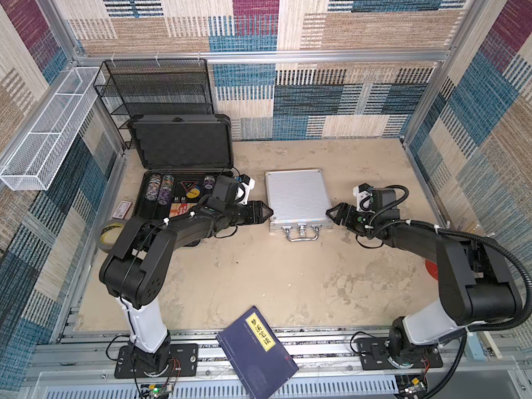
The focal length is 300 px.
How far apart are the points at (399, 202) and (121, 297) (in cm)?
66.0
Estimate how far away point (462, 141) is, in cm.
94.5
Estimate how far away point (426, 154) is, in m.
1.15
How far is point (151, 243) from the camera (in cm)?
50.2
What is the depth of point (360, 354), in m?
0.75
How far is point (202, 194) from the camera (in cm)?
105.5
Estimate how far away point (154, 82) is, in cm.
105.3
